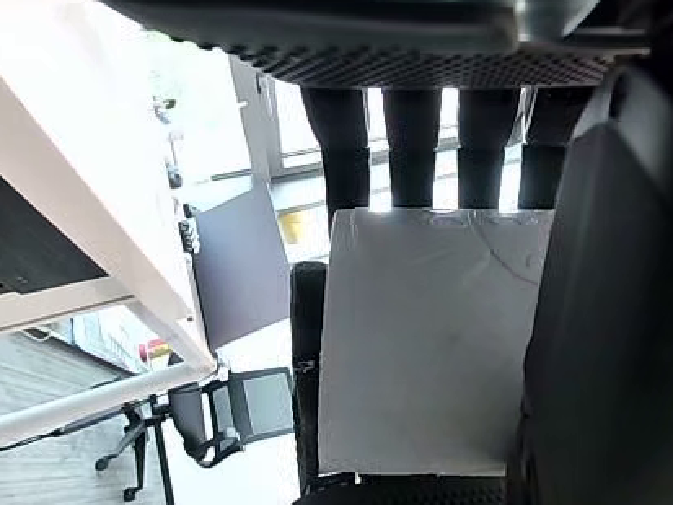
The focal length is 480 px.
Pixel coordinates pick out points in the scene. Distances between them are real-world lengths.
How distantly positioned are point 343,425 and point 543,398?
0.043 metres

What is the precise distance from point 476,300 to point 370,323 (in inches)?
0.79

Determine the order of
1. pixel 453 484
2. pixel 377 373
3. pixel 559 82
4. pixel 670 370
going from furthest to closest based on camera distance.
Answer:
pixel 453 484 > pixel 377 373 > pixel 559 82 > pixel 670 370

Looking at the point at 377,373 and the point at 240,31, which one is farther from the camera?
the point at 377,373

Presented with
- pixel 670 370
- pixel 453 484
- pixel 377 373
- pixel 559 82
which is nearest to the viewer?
pixel 670 370

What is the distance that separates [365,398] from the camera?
90 mm

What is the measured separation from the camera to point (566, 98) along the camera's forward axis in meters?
0.094

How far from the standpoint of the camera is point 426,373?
8.7 centimetres

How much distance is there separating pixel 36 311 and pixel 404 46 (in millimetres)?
714

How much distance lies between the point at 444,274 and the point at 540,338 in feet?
0.103

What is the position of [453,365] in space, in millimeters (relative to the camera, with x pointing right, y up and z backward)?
(21, -20, -86)

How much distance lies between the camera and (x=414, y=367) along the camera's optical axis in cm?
8.8

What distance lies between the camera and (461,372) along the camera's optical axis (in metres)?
0.085

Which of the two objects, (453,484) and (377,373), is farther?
(453,484)

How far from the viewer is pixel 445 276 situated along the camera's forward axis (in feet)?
0.297

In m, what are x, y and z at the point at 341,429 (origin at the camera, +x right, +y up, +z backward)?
(0.001, -0.032, -0.092)

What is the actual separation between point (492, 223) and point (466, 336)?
23mm

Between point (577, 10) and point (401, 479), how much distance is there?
0.371 ft

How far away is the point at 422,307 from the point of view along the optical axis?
9.0cm

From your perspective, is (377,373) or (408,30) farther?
(377,373)

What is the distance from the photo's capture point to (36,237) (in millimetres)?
477

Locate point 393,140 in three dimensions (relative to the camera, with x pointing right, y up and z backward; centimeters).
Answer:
(1.4, 2.7, -11.7)

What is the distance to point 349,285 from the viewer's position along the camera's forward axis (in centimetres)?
9.5
